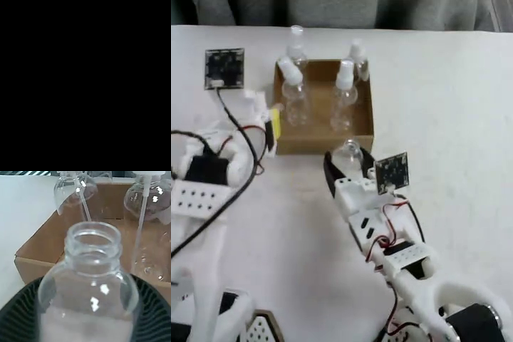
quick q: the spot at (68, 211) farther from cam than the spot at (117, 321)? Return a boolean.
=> True
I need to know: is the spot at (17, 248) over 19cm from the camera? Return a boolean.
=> True
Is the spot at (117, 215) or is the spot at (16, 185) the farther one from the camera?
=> spot at (16, 185)
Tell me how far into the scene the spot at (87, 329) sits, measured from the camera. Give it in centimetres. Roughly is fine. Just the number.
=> 11
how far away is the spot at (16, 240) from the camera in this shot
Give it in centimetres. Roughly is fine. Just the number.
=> 38
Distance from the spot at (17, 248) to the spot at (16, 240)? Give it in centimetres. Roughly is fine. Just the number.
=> 2
